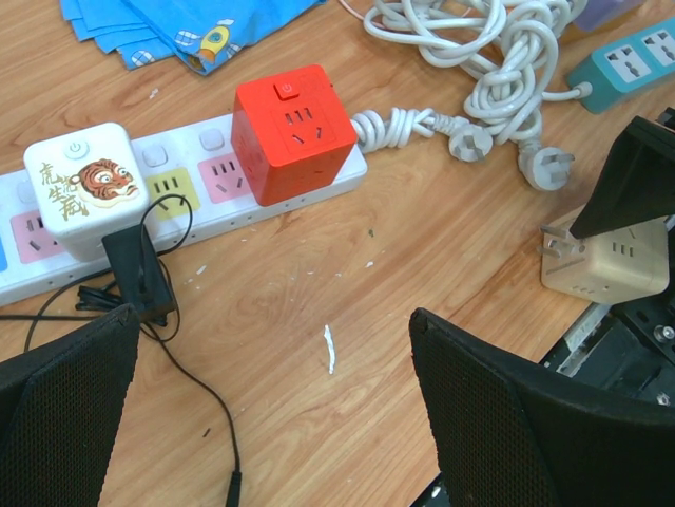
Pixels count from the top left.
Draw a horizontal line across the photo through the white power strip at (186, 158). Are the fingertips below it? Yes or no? yes
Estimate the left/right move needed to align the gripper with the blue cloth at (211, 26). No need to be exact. left by 2 in
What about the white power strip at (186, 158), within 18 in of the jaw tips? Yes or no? yes
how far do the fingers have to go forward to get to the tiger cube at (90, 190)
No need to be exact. around 4 in
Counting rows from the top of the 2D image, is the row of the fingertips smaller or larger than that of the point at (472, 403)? smaller
